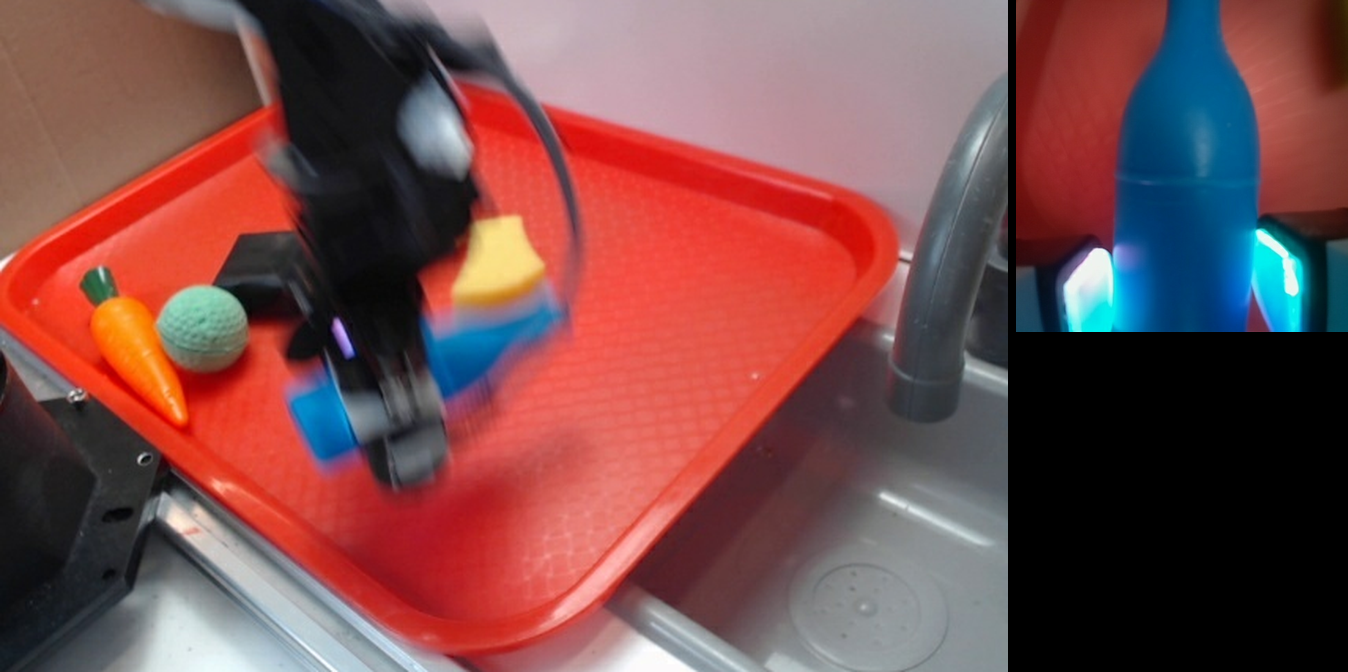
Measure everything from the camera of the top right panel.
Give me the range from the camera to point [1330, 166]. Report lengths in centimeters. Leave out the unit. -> 11.5
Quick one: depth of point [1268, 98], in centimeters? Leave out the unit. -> 11.2
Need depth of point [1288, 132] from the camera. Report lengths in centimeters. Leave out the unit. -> 11.4
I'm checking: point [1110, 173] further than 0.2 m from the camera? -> nope
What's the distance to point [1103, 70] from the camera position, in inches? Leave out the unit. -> 4.3
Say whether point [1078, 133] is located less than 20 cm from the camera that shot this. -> yep
